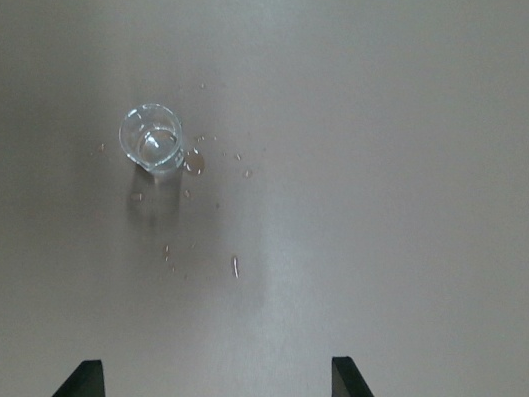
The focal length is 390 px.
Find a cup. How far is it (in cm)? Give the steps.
Location: (150, 136)
Edges: (148, 104), (153, 174)
Size in the image = √((153 - 148)² + (174 - 104)²) = 70 px
True size ≈ 6.9 cm
Distance from the camera = focal length · true size / size in the image = 390 · 6.9 / 70 = 38.4 cm
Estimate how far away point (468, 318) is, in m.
0.378
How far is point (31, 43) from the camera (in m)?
0.374
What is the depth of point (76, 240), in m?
0.366
